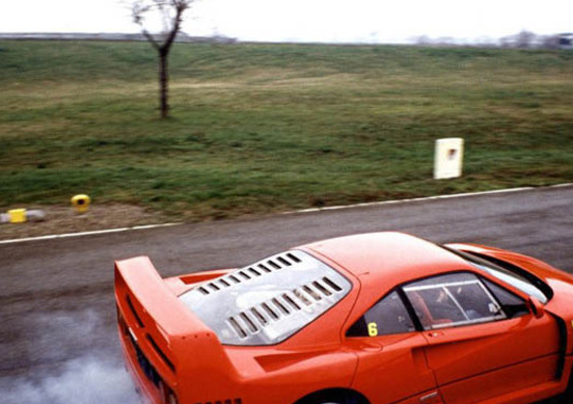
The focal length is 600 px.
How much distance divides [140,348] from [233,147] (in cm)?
1322

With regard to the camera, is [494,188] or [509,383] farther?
[494,188]

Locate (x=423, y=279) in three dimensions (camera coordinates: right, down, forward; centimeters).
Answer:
(88, 50, 383)

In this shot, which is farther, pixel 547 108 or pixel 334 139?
pixel 547 108

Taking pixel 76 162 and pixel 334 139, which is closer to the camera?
pixel 76 162

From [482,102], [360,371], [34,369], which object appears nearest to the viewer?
[360,371]

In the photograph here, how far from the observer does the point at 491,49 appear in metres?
49.2

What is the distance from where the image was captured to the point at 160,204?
35.7ft

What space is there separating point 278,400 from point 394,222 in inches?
255

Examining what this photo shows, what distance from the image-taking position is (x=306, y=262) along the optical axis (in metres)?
4.12

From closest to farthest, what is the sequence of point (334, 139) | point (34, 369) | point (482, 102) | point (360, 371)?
1. point (360, 371)
2. point (34, 369)
3. point (334, 139)
4. point (482, 102)

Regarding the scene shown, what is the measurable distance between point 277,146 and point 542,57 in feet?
113

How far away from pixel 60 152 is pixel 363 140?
28.0 ft

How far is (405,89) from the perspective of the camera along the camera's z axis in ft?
100.0

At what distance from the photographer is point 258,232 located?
9013 mm

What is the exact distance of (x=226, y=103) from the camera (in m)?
25.6

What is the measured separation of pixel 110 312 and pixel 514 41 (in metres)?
63.6

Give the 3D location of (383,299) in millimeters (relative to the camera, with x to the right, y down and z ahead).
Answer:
(596, 599, 3657)

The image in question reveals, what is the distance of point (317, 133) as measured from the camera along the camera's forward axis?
18769 mm

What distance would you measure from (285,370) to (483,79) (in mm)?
34121

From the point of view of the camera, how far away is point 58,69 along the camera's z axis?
129 ft

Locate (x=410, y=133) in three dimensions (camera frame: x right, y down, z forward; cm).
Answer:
(395, -218, 1901)

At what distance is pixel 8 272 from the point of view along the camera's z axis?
7.48 meters
